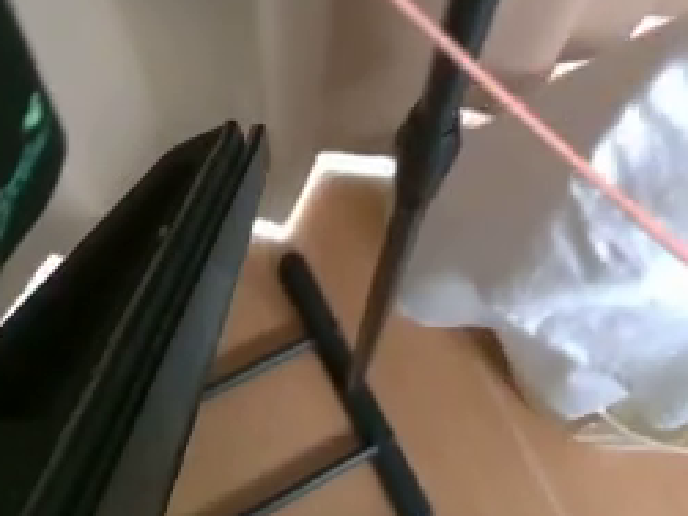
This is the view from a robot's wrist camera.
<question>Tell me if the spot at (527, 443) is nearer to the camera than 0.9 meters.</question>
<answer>No.</answer>
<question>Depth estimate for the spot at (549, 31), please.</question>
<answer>1.14 meters.</answer>
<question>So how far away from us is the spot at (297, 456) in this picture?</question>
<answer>The spot at (297, 456) sits about 1.22 meters away.</answer>
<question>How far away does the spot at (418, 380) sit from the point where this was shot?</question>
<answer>Looks like 1.26 meters.</answer>
